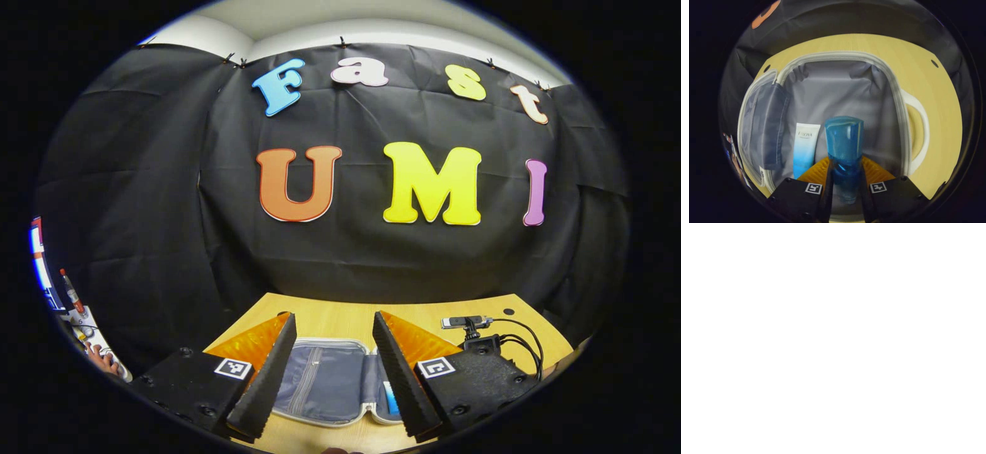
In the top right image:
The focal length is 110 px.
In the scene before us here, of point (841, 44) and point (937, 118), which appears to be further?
point (841, 44)

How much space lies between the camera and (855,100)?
0.723 feet

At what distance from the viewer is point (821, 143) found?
0.20 meters

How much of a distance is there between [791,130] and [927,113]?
32.3 cm

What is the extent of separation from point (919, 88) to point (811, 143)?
31.0 cm

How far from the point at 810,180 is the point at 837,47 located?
410 millimetres

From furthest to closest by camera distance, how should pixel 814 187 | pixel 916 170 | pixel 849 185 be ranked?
pixel 916 170
pixel 849 185
pixel 814 187

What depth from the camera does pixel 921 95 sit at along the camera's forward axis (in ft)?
0.72

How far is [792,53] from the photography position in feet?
1.21

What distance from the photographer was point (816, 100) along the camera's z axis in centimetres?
23.4

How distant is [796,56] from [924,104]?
0.45 m

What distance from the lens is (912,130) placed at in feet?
0.62

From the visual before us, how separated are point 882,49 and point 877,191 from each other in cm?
42.8

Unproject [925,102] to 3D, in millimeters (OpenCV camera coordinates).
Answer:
(223, -32, 213)

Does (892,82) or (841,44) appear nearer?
(892,82)

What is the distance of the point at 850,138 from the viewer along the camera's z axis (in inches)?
4.50

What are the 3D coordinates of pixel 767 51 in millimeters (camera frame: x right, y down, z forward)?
(-352, -349, 375)

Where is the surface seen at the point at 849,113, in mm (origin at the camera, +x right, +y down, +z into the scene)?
(23, 5, 214)

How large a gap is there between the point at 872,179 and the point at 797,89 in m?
0.25

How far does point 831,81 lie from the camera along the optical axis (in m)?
0.24

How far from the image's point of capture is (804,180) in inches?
3.19

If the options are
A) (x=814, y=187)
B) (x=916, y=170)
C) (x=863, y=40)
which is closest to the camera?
(x=814, y=187)

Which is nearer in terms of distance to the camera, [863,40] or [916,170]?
[916,170]
